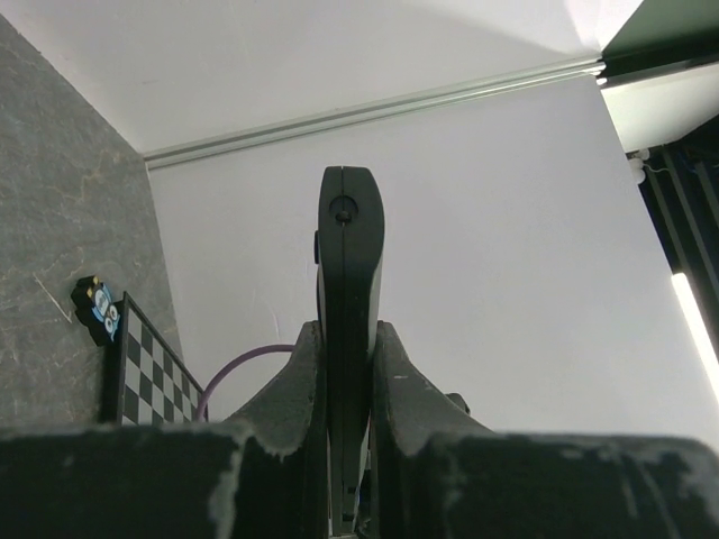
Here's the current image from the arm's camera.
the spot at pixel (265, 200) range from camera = 0.934 meters
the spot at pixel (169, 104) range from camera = 0.791 meters
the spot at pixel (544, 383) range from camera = 0.884 meters
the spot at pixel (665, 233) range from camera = 2.378 meters
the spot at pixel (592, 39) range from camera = 0.945 meters
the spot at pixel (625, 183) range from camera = 0.972 meters
